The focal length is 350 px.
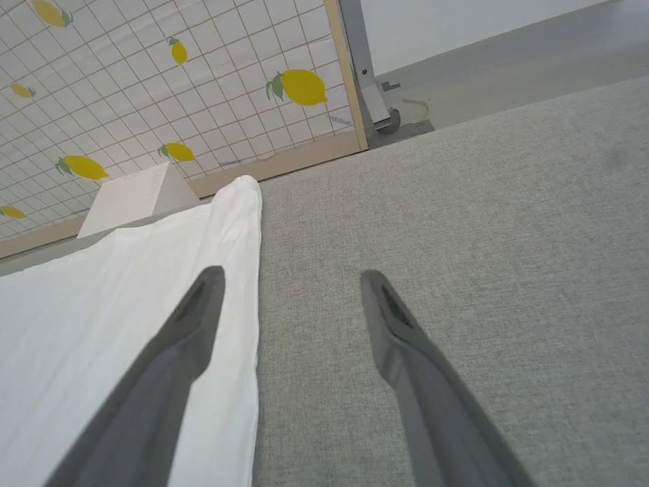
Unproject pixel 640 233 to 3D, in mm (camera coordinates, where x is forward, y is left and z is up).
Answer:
(187, -158, 5)

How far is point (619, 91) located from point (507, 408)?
0.253 metres

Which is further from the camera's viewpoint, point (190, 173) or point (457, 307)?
point (190, 173)

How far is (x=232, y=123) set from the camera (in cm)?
76.2

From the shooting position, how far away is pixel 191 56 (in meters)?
0.642

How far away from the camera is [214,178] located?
0.876 meters

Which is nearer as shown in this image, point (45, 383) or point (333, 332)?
point (333, 332)

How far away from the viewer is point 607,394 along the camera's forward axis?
146 mm

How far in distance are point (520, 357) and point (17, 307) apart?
399mm

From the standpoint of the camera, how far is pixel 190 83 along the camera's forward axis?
682 mm

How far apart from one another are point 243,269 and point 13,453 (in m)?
0.192

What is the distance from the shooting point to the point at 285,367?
18.4 cm

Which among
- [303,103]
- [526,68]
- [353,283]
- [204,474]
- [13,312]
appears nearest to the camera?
[204,474]

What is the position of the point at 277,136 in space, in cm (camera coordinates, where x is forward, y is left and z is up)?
(79.8, 10.9, 25.1)

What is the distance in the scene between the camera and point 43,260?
35.2 centimetres

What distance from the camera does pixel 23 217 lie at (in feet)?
3.045

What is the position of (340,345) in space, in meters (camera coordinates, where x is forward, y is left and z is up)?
(0.184, -0.009, -0.054)

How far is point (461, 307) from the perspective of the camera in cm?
18.3

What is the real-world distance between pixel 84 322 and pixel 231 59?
1.928 ft

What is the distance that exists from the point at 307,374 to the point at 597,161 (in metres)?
0.214

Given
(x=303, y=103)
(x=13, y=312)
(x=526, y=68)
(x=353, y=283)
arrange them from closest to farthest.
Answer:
(x=353, y=283) < (x=13, y=312) < (x=303, y=103) < (x=526, y=68)

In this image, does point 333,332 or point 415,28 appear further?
point 415,28

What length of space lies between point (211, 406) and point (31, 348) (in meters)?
0.189
